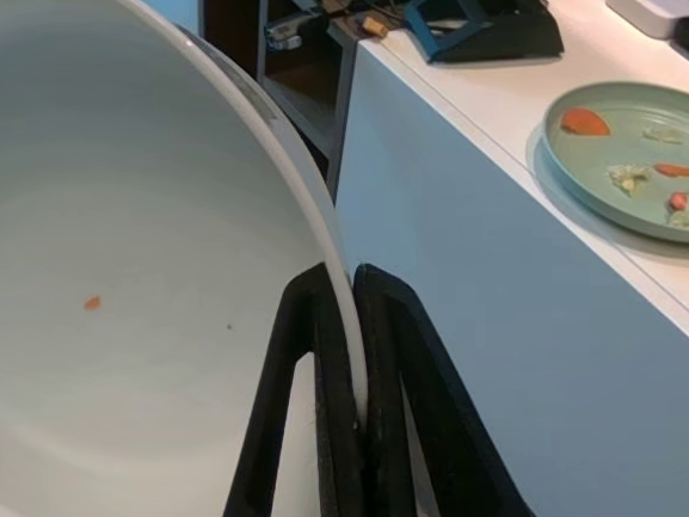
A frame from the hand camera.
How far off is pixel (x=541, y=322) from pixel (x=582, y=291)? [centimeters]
6.2cm.
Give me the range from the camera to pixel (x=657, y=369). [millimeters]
575mm.
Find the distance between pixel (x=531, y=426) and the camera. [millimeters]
723mm.
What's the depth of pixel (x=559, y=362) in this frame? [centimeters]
66.3cm.
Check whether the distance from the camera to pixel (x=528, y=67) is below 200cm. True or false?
True.
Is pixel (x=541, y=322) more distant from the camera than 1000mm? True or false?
False.
